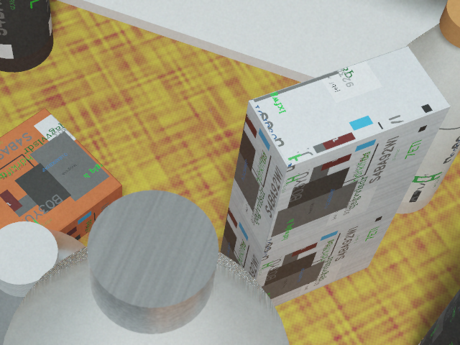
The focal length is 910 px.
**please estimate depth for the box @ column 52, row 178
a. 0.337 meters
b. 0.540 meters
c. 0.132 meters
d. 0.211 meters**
b. 0.540 meters

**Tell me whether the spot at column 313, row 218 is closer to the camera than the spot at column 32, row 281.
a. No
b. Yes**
a. No

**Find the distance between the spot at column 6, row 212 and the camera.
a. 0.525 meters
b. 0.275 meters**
a. 0.525 meters

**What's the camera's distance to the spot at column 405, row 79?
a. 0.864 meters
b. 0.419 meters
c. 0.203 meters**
b. 0.419 meters

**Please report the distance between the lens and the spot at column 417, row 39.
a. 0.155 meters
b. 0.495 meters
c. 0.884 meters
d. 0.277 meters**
b. 0.495 meters

